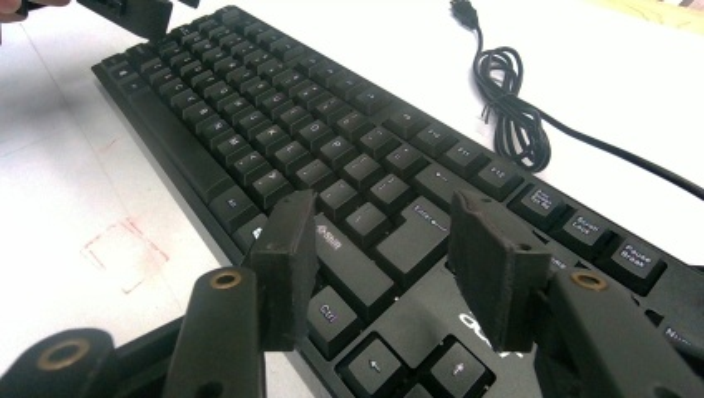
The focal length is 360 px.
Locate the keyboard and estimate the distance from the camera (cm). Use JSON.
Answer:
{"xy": [274, 106], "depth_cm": 20.9}

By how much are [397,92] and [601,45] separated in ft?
0.543

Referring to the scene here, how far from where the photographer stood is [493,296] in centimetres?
7.7

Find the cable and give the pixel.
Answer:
(507, 100)

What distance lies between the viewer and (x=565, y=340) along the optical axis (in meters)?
0.061

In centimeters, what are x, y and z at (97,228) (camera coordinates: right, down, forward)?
(-13.4, 1.6, 18.9)

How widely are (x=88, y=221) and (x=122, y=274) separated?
1.79 inches

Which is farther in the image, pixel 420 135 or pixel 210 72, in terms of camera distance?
pixel 210 72

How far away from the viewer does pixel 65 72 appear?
0.294 metres

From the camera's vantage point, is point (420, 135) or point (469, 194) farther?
point (420, 135)

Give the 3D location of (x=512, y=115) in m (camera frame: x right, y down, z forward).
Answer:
(0.092, -0.048, 0.207)

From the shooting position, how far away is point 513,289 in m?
0.072

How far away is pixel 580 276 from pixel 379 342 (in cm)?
7.4

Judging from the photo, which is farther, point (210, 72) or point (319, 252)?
point (210, 72)

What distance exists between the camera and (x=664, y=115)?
8.54 inches

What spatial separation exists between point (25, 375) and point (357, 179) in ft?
0.434

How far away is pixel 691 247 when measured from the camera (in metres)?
0.160

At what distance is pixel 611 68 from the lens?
0.251 m

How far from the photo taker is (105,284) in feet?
0.548
